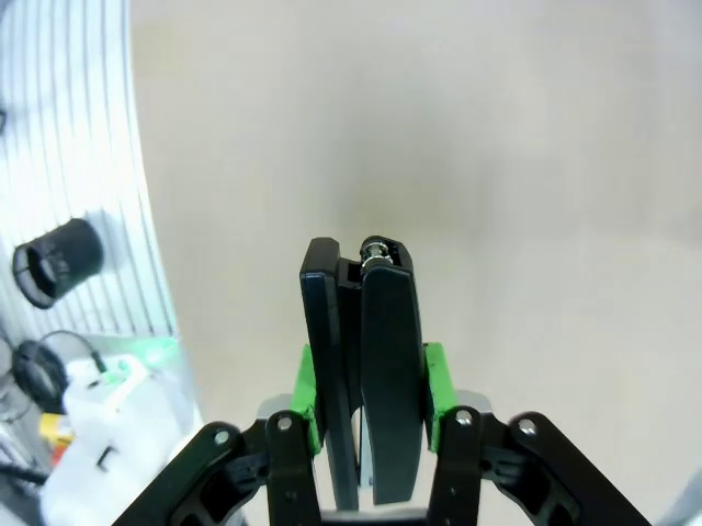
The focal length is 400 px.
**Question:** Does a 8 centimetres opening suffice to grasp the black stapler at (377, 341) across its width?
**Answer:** Yep.

